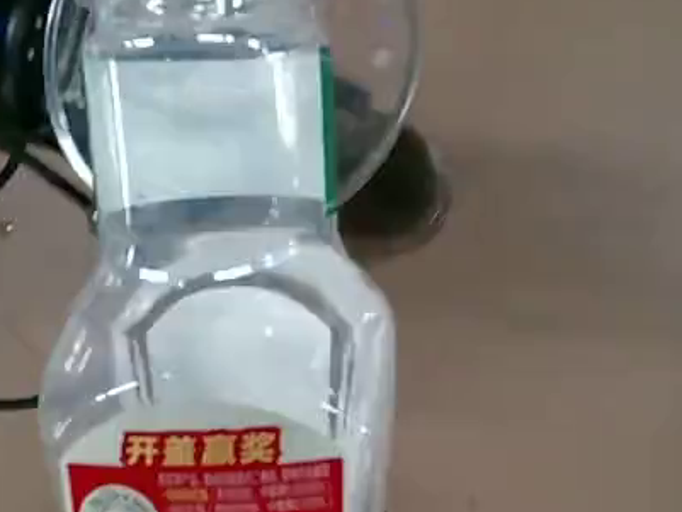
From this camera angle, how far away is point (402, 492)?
1.761 feet

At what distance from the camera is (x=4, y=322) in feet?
2.08

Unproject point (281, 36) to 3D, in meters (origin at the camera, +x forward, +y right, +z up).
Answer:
(0.102, -0.009, 0.034)

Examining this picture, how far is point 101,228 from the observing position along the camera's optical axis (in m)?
0.10

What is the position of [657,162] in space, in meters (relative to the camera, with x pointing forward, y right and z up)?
(0.508, 0.234, 0.069)

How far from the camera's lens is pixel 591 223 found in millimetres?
516

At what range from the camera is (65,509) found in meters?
0.09

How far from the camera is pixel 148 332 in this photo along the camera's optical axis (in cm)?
9.5

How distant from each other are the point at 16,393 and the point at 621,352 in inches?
21.66

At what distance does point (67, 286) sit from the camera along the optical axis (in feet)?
2.03

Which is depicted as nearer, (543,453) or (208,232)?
(208,232)

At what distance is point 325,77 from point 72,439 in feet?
0.22

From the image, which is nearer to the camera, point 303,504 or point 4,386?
point 303,504

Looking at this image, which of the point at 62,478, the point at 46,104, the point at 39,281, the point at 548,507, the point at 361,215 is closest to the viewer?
the point at 62,478

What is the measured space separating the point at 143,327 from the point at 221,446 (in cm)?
2.1

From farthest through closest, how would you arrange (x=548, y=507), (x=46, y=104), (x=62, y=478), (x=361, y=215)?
(x=548, y=507)
(x=361, y=215)
(x=46, y=104)
(x=62, y=478)

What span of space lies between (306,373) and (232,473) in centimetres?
1.8

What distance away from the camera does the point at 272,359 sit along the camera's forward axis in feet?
0.31

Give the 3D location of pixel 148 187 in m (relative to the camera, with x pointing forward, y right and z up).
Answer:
(0.099, -0.029, 0.010)

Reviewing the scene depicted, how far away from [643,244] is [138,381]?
48.6cm

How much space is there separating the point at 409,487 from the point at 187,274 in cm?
48.1

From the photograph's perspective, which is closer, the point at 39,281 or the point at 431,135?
the point at 431,135

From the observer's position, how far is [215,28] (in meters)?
0.10
